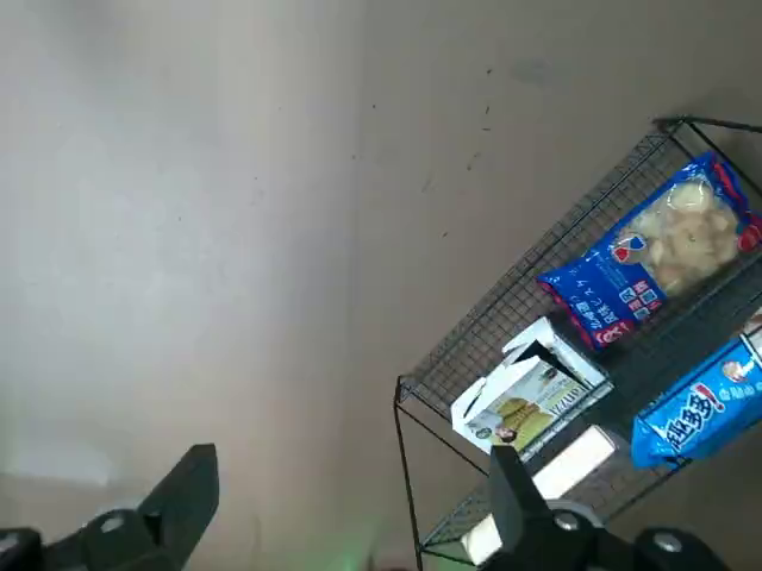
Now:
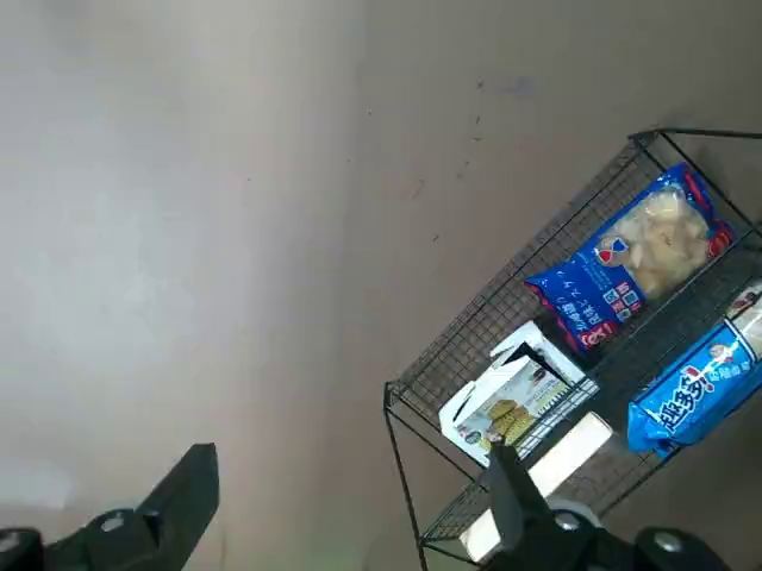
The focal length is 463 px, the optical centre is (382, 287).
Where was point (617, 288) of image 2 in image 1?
[634, 287]
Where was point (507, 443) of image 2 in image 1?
[518, 440]
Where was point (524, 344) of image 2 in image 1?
[536, 342]
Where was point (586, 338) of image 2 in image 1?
[601, 336]
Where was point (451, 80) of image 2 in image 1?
[459, 68]
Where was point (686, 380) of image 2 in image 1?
[695, 398]
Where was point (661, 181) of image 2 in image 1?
[686, 171]
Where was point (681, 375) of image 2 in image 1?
[690, 392]
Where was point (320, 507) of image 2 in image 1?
[339, 492]
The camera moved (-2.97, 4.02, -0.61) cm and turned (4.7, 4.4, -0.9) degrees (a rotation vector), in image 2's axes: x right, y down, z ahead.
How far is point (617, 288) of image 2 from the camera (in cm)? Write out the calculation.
Match in image 1: (634, 287)
Lens distortion: small
Without the rotation = (634, 287) rotated by (-4.7, -4.4, 0.9) degrees = (590, 328)
Disparity in y = 328 - 288 = 40 px
Pixels from centre = 328 - 287 = 41 px
Depth = (focal length * move down - pixels from centre * move ahead) / disparity = (463 * 4.02 - 41 * (-0.61)) / 40 = (1861.26 - (-25.01)) / 40 = 1886.27 / 40 = 47.2 cm
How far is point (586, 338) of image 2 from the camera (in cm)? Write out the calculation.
Match in image 1: (601, 336)
Lens distortion: small
Without the rotation = (601, 336) rotated by (-4.7, -4.4, 0.9) degrees = (560, 376)
Disparity in y = 376 - 338 = 38 px
Pixels from centre = 376 - 287 = 89 px
Depth = (focal length * move down - pixels from centre * move ahead) / disparity = (463 * 4.02 - 89 * (-0.61)) / 38 = (1861.26 - (-54.29)) / 38 = 1915.55 / 38 = 50.4 cm
